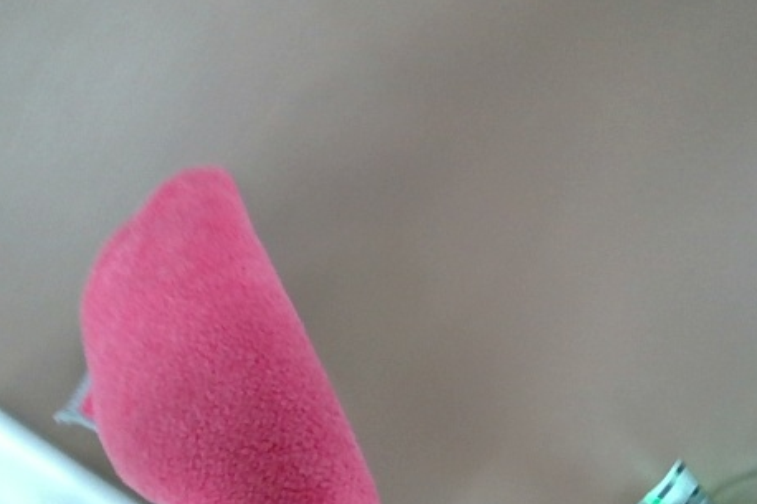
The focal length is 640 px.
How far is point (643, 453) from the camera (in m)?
0.626
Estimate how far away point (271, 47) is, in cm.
43.5
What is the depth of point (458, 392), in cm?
53.6
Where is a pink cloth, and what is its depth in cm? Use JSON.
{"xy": [228, 402], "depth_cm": 14.9}
